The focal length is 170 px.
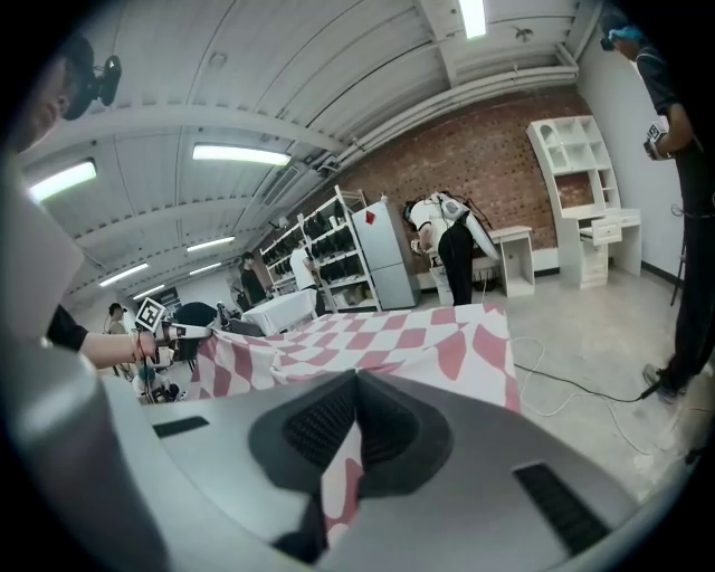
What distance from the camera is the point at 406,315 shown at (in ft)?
1.563

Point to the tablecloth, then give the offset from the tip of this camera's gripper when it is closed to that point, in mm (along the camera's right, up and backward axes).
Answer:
(391, 334), offset (84, -64, -296)

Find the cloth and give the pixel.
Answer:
(344, 470)

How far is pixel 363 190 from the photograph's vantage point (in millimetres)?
2648

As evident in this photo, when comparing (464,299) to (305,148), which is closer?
(464,299)

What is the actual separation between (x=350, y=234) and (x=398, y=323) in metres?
2.122

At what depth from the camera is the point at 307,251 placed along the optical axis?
2929 millimetres

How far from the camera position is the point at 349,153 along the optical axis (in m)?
2.150

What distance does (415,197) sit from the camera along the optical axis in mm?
2259

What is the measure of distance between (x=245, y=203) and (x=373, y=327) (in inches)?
152.67

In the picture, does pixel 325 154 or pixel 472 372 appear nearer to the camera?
pixel 472 372

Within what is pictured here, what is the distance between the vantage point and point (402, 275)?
218.2 cm

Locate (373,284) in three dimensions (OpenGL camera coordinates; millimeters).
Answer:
(195, 43, -2472)

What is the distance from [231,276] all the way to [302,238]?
15.524ft

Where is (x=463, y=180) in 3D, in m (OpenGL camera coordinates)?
(1.376, 1.436, -1.822)

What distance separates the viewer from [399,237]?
2179 mm

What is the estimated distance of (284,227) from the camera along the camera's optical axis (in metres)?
3.306

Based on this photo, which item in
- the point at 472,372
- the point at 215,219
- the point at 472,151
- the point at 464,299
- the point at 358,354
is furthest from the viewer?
the point at 215,219

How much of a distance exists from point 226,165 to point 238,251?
452.5 centimetres
